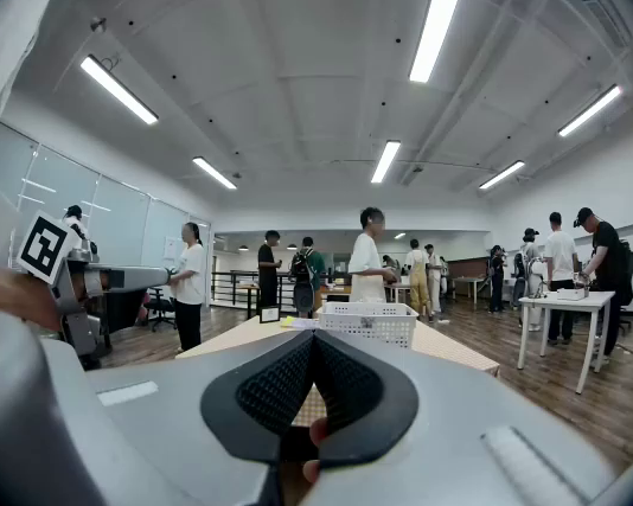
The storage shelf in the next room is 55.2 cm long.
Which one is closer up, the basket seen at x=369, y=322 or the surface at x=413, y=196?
basket seen at x=369, y=322
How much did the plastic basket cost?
Can't tell from the photo
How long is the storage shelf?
55.2 cm
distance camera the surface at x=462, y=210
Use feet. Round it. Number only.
13
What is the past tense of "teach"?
Taught
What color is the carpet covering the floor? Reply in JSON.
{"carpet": false, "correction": "The floor is brown and wood-look, not carpeted."}
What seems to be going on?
Someone operating a gripper at a table
